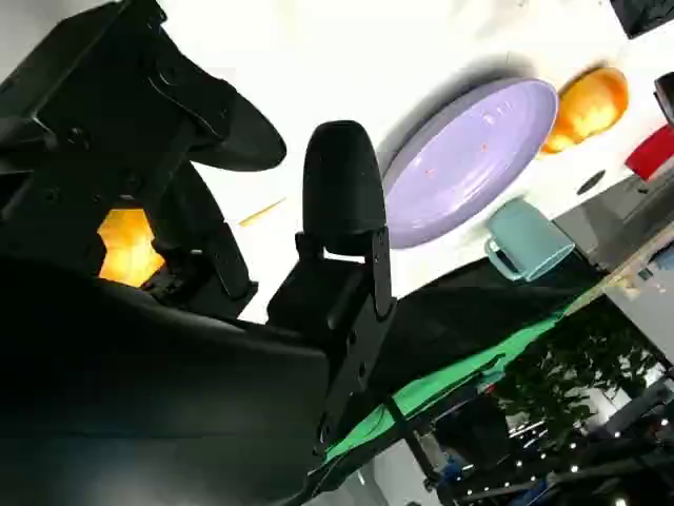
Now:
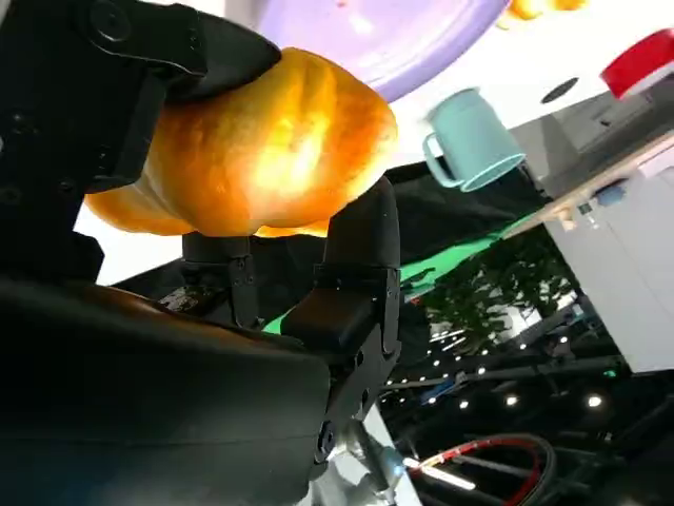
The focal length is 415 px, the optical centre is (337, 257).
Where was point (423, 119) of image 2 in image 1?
[482, 226]
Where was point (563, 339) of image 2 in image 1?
[664, 422]
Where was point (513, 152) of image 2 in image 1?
[564, 243]
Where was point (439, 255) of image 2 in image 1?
[508, 340]
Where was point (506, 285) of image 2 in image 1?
[580, 364]
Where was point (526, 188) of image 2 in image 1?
[580, 264]
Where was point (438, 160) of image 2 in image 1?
[499, 256]
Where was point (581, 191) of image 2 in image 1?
[637, 257]
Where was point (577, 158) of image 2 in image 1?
[624, 226]
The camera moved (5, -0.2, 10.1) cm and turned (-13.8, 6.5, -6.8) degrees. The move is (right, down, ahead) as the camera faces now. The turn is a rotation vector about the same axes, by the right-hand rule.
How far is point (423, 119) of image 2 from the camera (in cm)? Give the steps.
Same point in image 1: (482, 226)
Lens distortion: small
Without the rotation = (482, 226) rotated by (13.8, -6.5, 6.8) degrees = (444, 140)
Shift in x = 444 - 423 = 21 px
Pixels from centre = 444 - 337 = 107 px
Depth = (focal length × move right - pixels from centre × move ahead) / shift = (415 × 5 - 107 × 10.1) / 21 = (2075 - 1080.7) / 21 = 994.3 / 21 = 47.3 cm
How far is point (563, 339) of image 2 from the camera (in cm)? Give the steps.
Same point in image 1: (664, 422)
Lens distortion: small
Without the rotation = (664, 422) rotated by (13.8, -6.5, 6.8) degrees = (562, 336)
Shift in y = 336 - 339 = -3 px, too small to triangulate
Depth by eye ≈ 439.1 cm
